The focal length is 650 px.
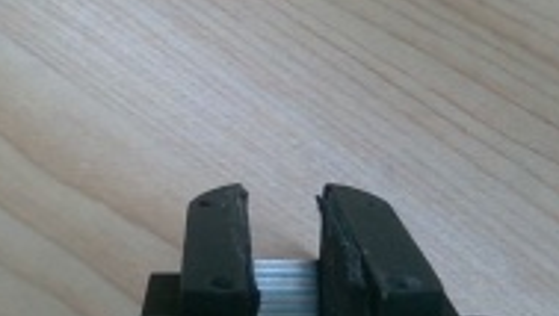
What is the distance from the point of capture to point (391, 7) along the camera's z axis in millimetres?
147

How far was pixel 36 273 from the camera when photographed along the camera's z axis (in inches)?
5.12

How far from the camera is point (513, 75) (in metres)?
0.144

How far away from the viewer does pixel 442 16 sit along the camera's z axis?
14.7cm

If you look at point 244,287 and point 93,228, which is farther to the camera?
point 93,228

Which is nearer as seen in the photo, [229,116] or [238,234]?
[238,234]

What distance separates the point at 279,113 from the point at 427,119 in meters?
0.031

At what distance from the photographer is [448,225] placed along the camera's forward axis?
13.5cm

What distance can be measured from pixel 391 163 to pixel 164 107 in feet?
0.165

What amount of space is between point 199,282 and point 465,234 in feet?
0.249

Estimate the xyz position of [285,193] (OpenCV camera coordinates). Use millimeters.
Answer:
(1, 8, 136)

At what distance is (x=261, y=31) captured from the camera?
0.145 m

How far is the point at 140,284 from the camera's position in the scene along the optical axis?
130 millimetres

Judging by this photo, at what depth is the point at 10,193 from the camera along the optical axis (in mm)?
134

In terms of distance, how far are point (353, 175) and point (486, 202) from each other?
1.09 inches

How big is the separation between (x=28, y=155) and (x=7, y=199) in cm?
1.1

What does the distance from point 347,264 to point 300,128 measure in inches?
2.36

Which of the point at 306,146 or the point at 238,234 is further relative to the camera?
the point at 306,146

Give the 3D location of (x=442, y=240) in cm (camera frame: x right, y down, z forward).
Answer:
(3.3, 1.7, 13.4)

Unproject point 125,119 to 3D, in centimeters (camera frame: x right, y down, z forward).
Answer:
(-3.4, -0.8, 13.9)

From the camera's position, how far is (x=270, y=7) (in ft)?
0.481
